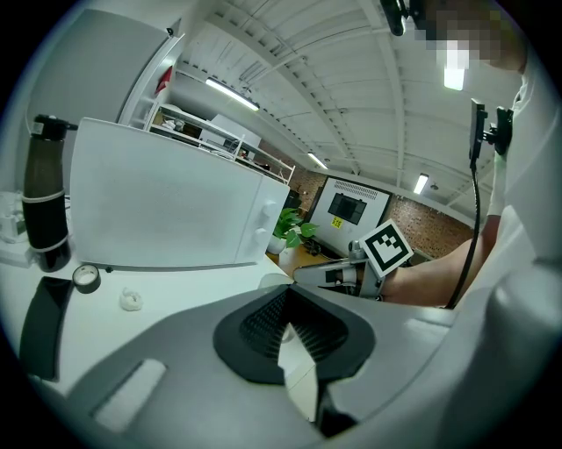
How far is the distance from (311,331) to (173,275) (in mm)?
291

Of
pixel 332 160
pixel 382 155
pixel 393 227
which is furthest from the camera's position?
pixel 332 160

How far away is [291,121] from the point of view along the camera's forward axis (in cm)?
299.9

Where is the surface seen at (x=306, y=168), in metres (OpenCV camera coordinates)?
(0.858, -2.077, 4.804)

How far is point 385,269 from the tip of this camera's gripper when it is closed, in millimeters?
141

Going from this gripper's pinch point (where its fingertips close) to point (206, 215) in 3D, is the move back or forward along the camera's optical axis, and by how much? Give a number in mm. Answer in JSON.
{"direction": "forward", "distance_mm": 129}

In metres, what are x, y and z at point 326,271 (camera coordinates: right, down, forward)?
(0.068, 0.077, 0.199)

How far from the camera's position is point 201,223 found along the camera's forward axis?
23.7 cm

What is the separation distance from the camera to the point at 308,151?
4.25 metres

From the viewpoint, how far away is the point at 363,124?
2.02 meters

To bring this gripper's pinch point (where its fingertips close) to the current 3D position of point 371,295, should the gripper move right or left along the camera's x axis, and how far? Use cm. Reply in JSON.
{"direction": "right", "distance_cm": 12.1}

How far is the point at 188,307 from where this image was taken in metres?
0.18

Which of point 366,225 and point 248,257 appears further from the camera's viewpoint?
point 366,225

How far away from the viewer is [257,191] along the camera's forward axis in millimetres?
295

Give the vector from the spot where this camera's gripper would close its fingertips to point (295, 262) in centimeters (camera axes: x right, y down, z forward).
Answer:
(4.5, 12.2, 46.1)

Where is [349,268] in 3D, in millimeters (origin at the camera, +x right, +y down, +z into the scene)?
(103, 71, 187)

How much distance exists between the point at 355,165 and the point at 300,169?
6.528ft

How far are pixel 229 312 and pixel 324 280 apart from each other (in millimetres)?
171

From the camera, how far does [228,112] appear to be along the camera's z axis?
2.78m

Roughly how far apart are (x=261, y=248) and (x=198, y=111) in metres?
4.64

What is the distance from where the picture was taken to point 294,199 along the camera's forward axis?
2.99 meters

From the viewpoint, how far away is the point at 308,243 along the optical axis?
0.84 m

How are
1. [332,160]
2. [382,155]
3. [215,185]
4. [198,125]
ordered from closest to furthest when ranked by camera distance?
[215,185] → [198,125] → [382,155] → [332,160]

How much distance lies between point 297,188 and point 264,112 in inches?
107.97

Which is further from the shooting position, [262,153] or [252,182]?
[262,153]

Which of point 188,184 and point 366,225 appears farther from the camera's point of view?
point 366,225

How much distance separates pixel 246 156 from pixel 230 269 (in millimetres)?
3342
